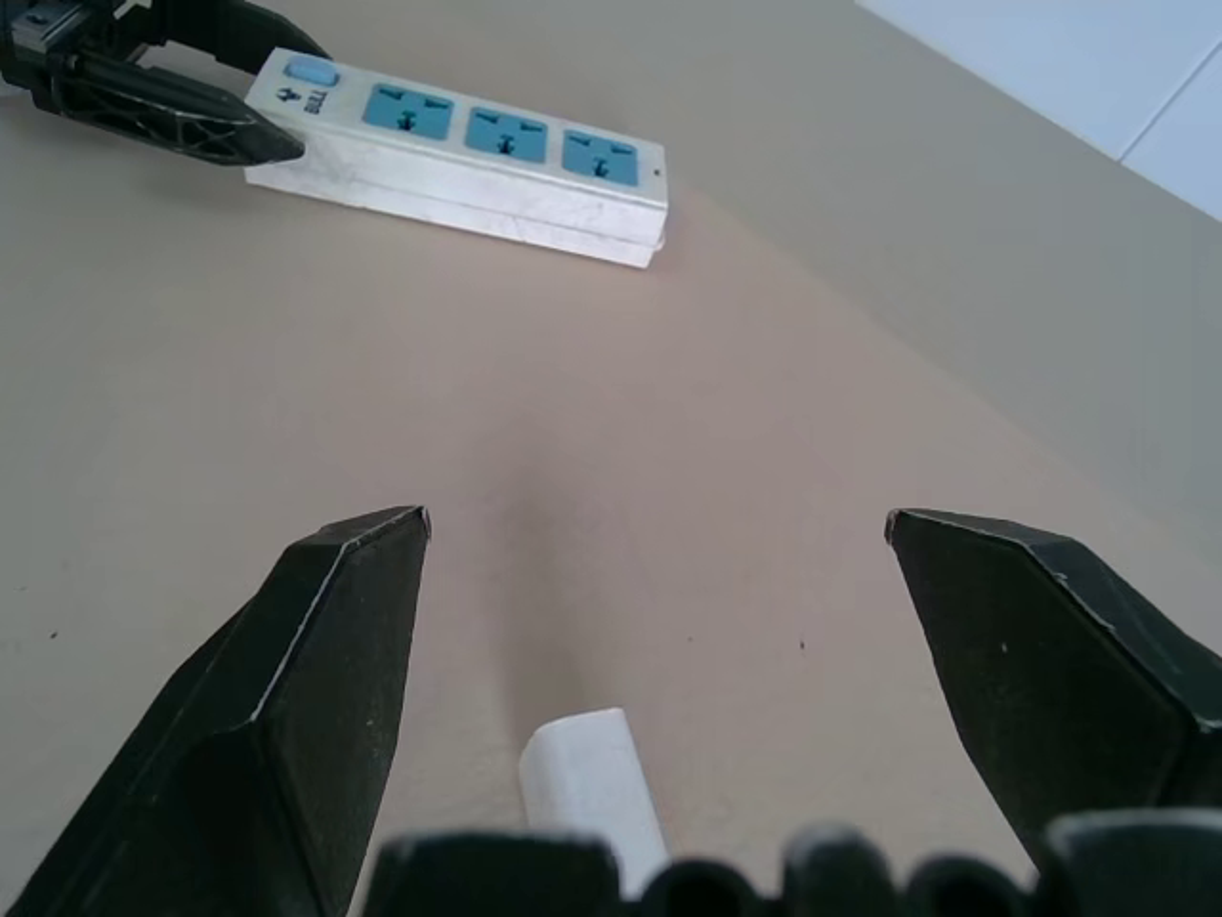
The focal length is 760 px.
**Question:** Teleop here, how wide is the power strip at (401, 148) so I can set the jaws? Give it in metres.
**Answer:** About 0.058 metres across.

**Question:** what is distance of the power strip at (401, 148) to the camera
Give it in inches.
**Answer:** That's 11.7 inches.

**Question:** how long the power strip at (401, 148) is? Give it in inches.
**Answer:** Around 6.4 inches long.

